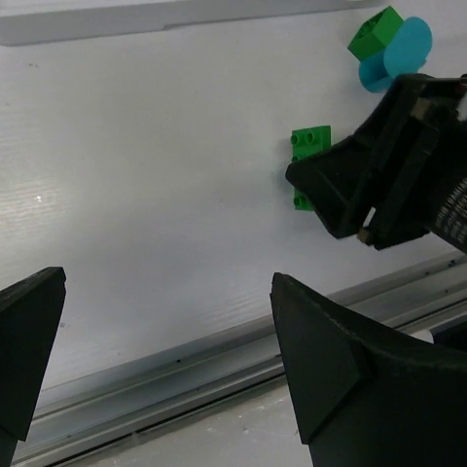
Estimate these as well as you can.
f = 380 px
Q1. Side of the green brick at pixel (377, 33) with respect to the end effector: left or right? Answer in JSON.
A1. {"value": "right"}

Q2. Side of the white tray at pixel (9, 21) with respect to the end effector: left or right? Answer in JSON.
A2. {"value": "left"}

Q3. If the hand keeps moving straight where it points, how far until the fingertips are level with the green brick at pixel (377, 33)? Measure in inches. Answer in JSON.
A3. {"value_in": 10.3}

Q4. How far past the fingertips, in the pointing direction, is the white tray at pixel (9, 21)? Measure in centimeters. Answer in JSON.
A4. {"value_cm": 17.9}

